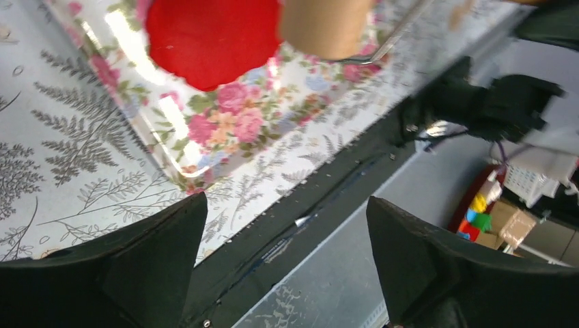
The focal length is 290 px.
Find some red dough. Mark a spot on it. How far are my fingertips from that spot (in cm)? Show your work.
Where the fingertips would meet: at (286, 204), depth ≈ 14.9 cm
Red dough: at (214, 40), depth ≈ 23.4 cm
Ahead = object depth - fingertip depth = 23.4 - 14.9 = 8.5 cm
Right of the fingertips ≈ -5.9 cm
Down from the fingertips ≈ -12.0 cm
Straight-line distance = √(ahead² + right² + down²) = √(8.5² + (-5.9)² + (-12.0)²) = 15.8 cm
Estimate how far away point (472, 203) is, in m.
0.713
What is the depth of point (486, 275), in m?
0.059
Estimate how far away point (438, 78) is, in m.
0.477
